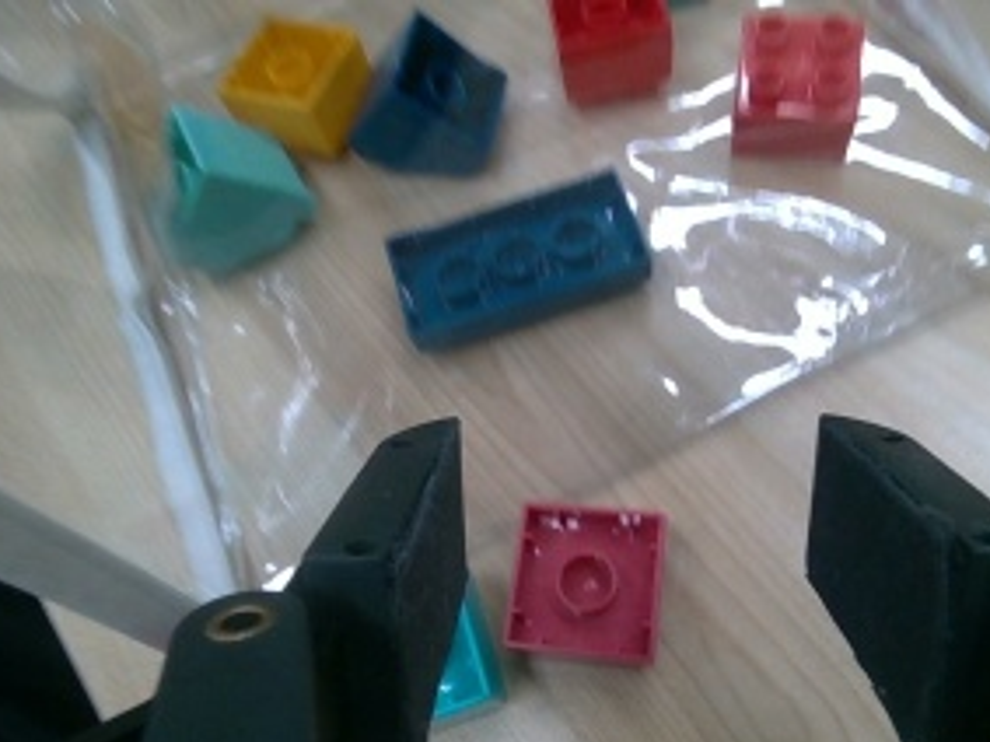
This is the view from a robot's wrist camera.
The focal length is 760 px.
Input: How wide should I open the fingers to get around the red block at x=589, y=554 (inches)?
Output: 1.2 in
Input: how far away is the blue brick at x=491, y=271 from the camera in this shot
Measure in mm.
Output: 197 mm
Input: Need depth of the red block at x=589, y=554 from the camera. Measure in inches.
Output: 6.4 in
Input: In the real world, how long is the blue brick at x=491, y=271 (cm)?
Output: 6.4 cm
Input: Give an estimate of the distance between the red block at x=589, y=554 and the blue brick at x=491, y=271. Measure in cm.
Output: 8.0 cm
